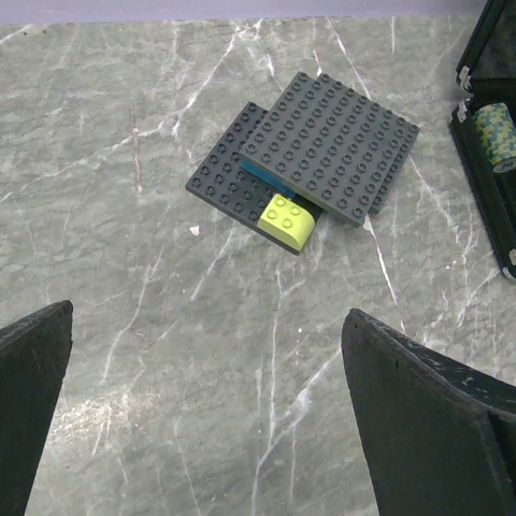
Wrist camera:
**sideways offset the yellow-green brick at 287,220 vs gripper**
62 millimeters right to line up with the yellow-green brick at 287,220.

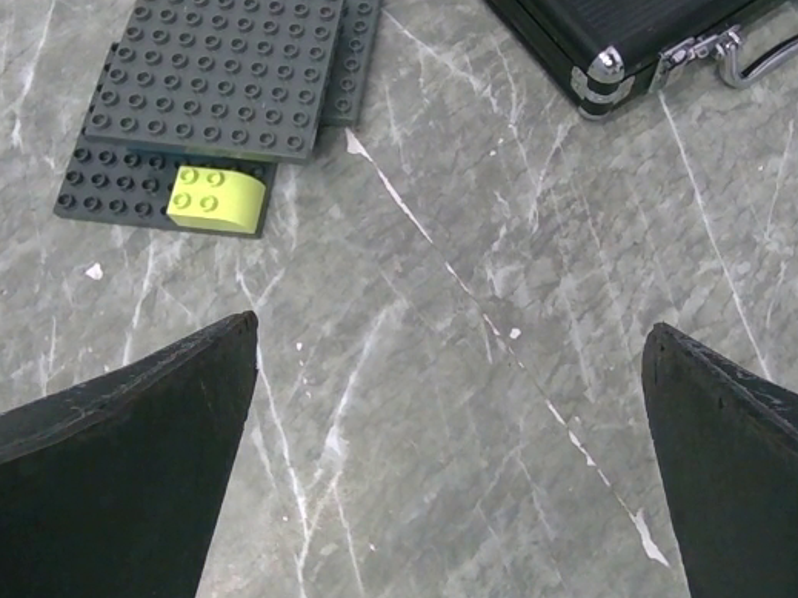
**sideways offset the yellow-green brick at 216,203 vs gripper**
148 millimeters left to line up with the yellow-green brick at 216,203.

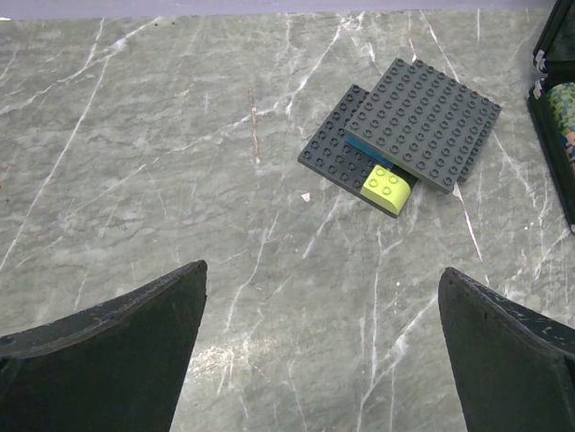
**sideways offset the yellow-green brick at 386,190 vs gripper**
56 millimeters right to line up with the yellow-green brick at 386,190.

